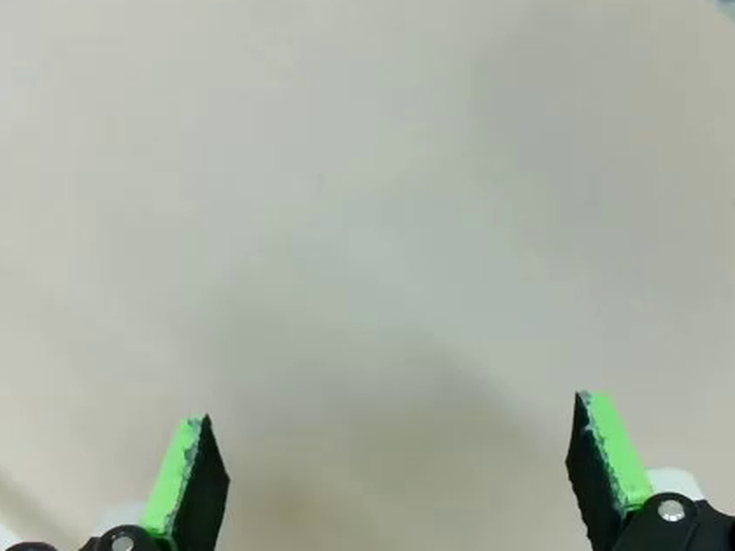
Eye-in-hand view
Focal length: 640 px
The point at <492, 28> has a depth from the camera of 26 centimeters.
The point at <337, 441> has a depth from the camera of 24 centimeters.
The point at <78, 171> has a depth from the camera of 23 centimeters.
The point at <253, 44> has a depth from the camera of 25 centimeters.
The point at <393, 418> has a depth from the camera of 24 centimeters.
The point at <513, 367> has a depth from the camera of 25 centimeters.
